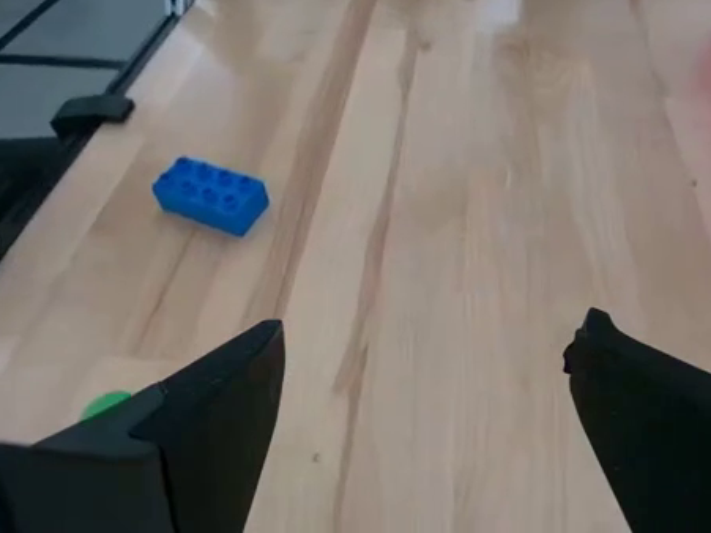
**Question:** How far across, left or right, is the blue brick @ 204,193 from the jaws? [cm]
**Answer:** 11.0cm left

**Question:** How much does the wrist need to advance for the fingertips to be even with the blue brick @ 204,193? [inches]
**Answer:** ~7.7in

